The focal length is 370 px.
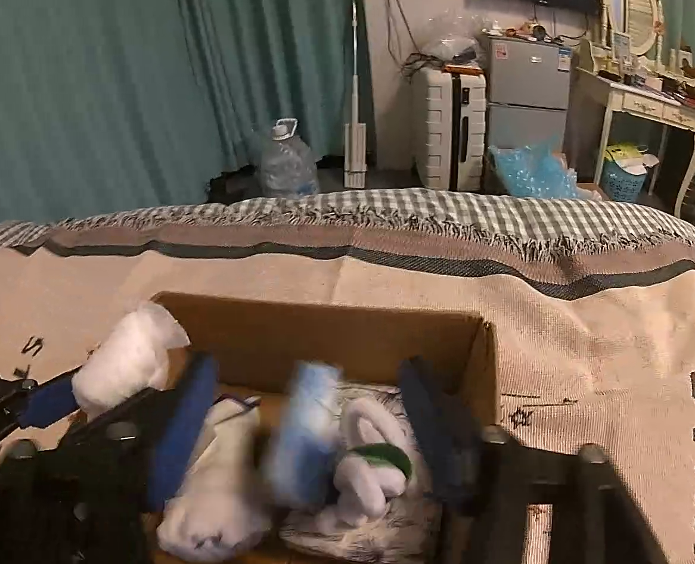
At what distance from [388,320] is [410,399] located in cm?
10.1

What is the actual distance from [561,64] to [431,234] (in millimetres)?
1472

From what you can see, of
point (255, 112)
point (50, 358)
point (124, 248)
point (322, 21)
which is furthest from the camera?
point (255, 112)

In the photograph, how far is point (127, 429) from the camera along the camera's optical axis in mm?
69

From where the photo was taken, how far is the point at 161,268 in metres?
0.39

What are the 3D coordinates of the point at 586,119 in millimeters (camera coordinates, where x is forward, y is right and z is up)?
(1444, 1246, 792)

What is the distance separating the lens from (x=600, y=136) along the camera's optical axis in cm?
137.0

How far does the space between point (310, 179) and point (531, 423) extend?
57.75 inches

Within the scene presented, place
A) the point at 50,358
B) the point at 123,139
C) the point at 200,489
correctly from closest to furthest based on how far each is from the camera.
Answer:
the point at 200,489 < the point at 50,358 < the point at 123,139

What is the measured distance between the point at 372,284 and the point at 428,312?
0.14 m

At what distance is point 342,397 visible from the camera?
0.747 feet

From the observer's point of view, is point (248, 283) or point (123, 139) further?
point (123, 139)

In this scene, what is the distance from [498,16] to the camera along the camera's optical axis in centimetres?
136.4

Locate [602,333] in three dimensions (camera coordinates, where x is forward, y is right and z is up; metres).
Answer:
(0.281, 0.240, -0.050)

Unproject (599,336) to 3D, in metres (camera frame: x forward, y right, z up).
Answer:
(0.279, 0.235, -0.053)

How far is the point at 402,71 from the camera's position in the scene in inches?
65.44

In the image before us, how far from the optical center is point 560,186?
44.79 inches

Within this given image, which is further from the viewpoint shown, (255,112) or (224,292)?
(255,112)

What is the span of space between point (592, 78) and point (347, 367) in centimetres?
190.9

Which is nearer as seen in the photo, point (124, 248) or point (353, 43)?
point (124, 248)

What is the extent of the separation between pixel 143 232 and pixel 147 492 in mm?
457

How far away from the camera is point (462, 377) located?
0.23m

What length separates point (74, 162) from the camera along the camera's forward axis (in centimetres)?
93.6
